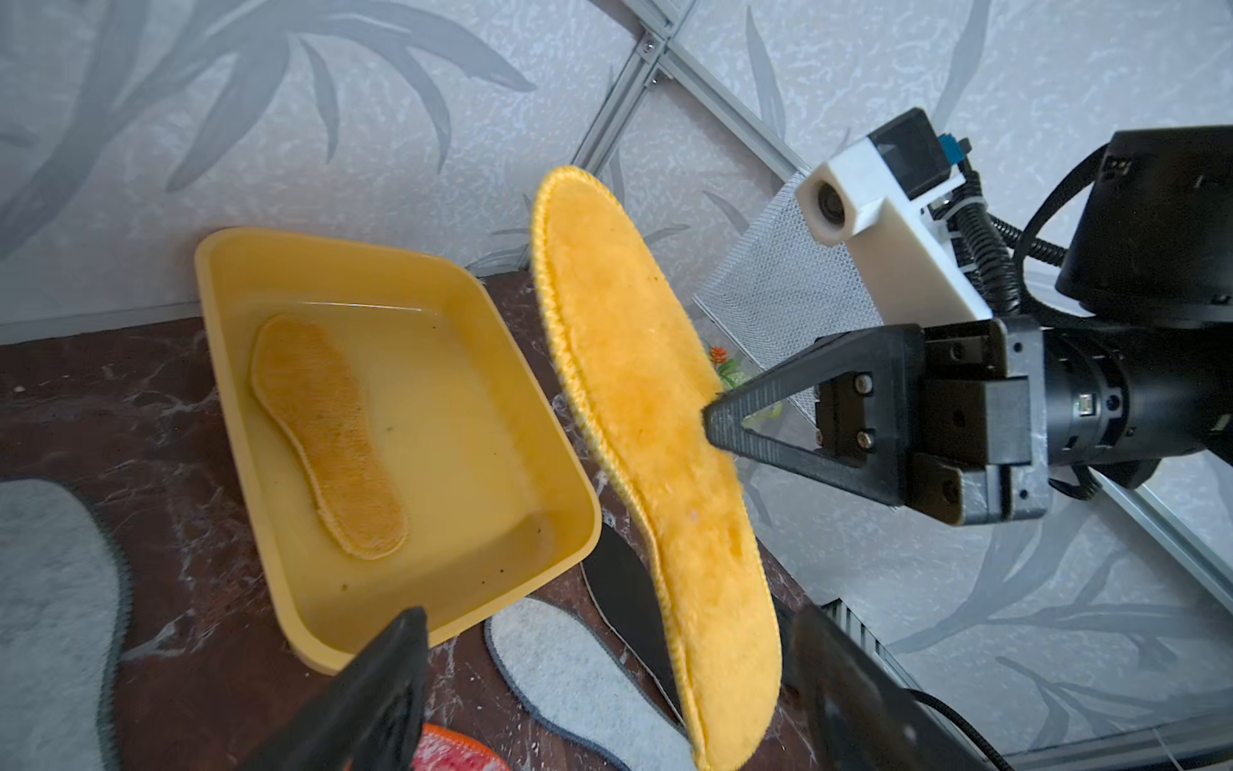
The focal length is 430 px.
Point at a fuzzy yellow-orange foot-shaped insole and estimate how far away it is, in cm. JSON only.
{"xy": [639, 381], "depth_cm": 16.3}
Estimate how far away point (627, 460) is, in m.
0.149
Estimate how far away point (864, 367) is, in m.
0.172
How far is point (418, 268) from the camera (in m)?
0.476
